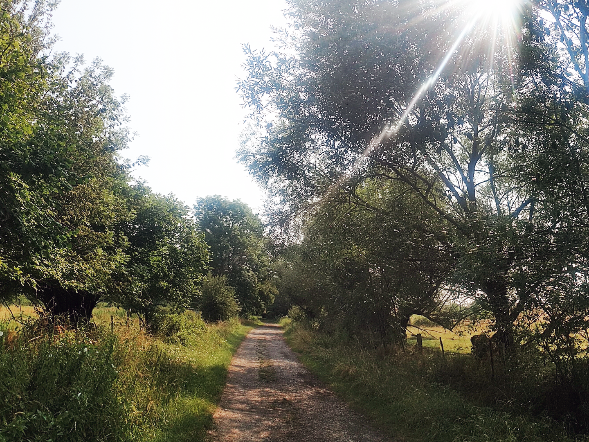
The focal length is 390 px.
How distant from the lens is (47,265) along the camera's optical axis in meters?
8.88

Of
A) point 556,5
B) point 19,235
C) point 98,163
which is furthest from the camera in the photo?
point 98,163

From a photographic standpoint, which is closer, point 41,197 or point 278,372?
point 41,197

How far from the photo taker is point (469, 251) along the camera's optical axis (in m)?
8.53

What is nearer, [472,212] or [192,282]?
[472,212]

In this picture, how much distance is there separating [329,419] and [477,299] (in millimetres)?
4369

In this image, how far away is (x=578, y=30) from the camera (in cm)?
909

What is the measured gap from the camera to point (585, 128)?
9227 millimetres

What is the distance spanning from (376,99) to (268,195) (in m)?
6.50

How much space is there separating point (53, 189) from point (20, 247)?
3.89 feet

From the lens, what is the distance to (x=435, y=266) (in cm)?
1195

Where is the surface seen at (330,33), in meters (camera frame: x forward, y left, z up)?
(10.00, -0.93, 4.78)

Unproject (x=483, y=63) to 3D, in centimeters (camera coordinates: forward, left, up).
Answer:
(1046, -517, 429)

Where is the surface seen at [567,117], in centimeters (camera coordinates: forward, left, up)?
(875, -630, 239)

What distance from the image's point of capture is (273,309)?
67.8 meters

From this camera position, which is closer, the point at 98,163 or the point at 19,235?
the point at 19,235

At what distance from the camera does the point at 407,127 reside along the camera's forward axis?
35.1ft

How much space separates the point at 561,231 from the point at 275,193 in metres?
9.84

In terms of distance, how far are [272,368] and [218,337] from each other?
7.25 meters

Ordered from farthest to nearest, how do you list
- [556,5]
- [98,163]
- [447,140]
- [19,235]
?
[98,163], [447,140], [556,5], [19,235]

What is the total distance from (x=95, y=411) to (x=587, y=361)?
9.22 m

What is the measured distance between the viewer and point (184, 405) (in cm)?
884

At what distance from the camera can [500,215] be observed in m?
9.67
